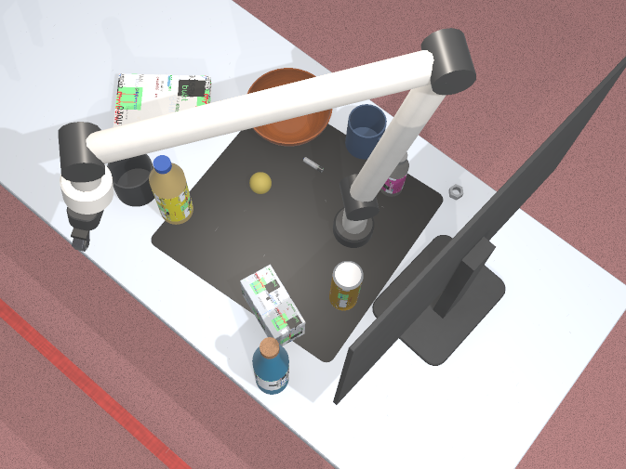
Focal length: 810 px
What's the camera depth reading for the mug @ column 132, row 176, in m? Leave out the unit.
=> 1.58
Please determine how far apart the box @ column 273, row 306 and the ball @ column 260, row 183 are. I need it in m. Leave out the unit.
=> 0.26
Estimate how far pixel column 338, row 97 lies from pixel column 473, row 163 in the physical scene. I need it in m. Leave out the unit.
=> 1.64
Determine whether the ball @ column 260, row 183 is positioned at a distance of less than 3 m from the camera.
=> yes
